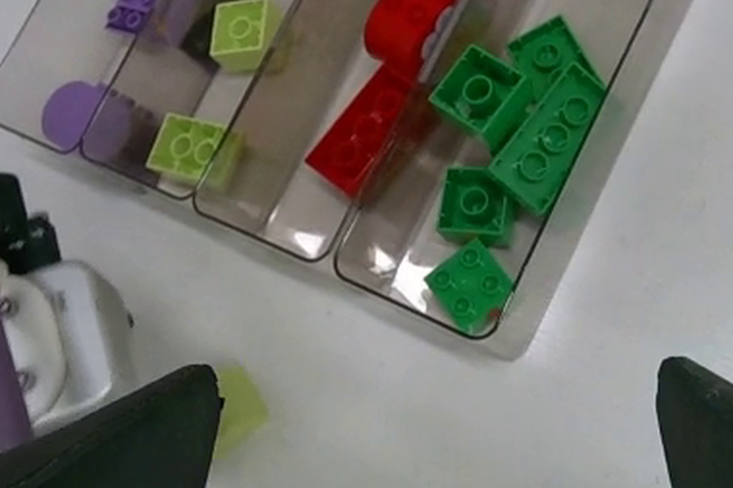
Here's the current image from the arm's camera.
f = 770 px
<question>After swapping the positions of the small red plastic brick @ (346, 157) and the green studded plastic brick @ (469, 282) in an editor, which side of the small red plastic brick @ (346, 157) is the green studded plastic brick @ (469, 282) on, left or right?</question>
<answer>left</answer>
<question>For the green studded plastic brick @ (469, 282) to have a larger x coordinate than the small red plastic brick @ (346, 157), which way must the x-axis increase across the image: right or left?</question>
<answer>right</answer>
